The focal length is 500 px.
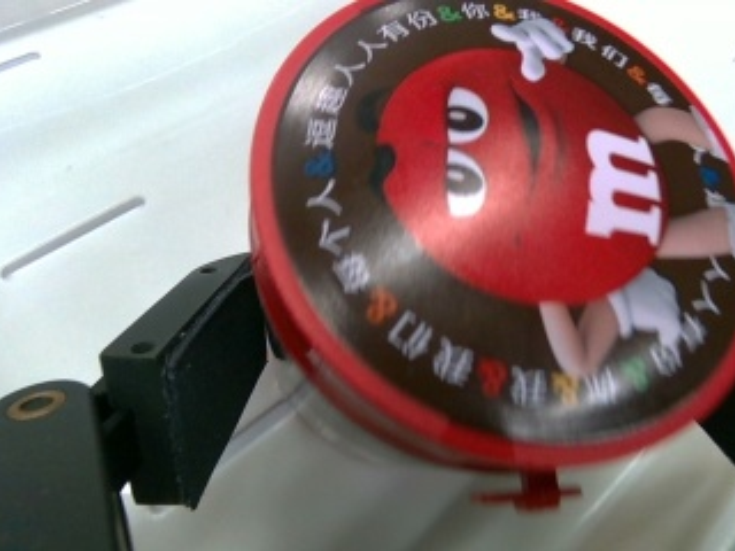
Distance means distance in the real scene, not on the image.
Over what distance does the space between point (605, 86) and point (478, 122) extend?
0.79 inches

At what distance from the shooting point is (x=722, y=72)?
0.17 meters

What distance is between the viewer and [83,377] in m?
0.12

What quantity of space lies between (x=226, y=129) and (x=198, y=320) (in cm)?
8.9

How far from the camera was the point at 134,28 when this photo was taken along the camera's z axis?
15.5cm

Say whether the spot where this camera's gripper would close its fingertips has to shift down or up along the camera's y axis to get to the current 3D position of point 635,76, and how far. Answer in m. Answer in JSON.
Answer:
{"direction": "up", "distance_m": 0.029}

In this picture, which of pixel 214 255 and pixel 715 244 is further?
pixel 214 255

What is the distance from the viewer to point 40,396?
0.213 feet

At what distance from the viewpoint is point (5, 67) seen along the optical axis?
0.477 feet

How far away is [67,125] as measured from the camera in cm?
14.1

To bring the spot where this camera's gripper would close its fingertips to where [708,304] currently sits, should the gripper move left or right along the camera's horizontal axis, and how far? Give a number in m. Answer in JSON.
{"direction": "right", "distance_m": 0.020}

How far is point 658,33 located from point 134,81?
18.3 cm

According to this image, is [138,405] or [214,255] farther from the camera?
[214,255]

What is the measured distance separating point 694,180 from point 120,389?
7.7 cm

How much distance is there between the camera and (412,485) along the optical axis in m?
0.12

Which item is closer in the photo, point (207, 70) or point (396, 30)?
point (396, 30)

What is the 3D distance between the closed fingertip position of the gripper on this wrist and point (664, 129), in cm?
5.7

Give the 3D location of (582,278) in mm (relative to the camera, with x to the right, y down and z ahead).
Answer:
(23, 0, 52)

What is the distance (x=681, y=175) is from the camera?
5.9cm

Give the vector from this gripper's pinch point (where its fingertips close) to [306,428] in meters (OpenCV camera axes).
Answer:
(-0.033, 0.034, 0.008)

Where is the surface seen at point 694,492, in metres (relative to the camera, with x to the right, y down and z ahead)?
(0.084, 0.056, 0.121)

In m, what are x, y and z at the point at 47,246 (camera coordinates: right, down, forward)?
(-0.078, -0.007, 0.128)

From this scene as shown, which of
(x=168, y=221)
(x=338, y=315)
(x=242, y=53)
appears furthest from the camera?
(x=242, y=53)

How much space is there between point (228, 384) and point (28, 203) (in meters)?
0.09

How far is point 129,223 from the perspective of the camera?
0.13 m

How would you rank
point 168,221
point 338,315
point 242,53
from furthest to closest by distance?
point 242,53 → point 168,221 → point 338,315
